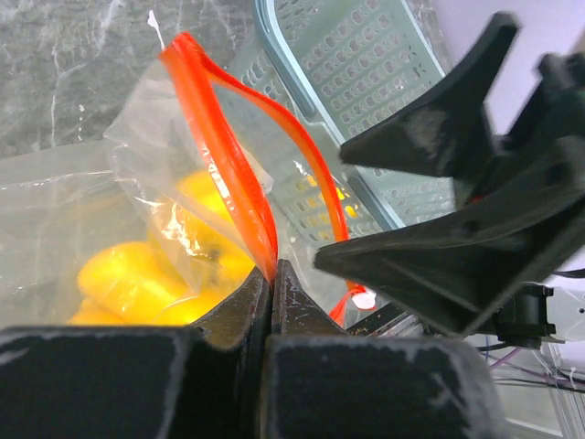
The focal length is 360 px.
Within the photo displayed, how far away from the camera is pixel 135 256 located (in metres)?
0.25

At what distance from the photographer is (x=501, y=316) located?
0.50 metres

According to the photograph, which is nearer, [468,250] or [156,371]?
[156,371]

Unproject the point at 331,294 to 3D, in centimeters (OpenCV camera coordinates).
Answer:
(5.1, 9.4, 46.1)

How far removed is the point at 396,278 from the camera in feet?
0.57

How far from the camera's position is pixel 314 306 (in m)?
0.09

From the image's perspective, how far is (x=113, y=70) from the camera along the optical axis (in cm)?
36.3

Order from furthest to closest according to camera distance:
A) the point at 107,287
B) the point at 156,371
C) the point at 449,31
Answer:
1. the point at 449,31
2. the point at 107,287
3. the point at 156,371

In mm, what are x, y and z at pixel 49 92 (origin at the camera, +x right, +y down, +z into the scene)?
(-224, -120, 328)

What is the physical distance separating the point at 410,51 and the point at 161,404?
0.43 meters

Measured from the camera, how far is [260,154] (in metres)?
0.39

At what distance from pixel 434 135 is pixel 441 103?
0.070 ft

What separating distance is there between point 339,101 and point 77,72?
304mm

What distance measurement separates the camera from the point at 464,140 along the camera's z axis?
0.722 ft

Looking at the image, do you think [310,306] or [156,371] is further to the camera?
[310,306]

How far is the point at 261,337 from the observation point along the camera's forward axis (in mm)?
75

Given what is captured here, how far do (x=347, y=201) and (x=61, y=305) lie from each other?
0.861 ft
